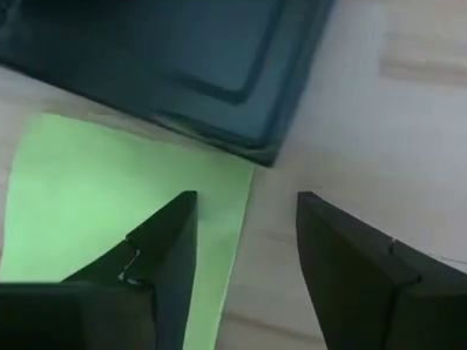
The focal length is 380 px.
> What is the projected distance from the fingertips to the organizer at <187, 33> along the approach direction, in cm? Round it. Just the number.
1
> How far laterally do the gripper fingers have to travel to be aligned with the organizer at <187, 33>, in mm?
left: 17
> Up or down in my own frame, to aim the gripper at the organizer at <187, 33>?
up
